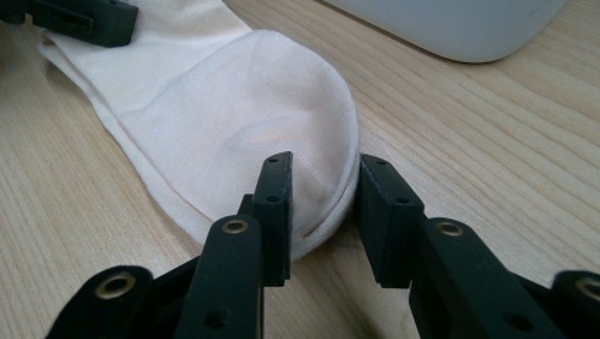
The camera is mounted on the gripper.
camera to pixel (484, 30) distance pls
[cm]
12.1 cm
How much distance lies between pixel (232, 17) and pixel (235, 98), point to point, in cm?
5.8 cm
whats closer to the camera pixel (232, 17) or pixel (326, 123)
pixel (326, 123)
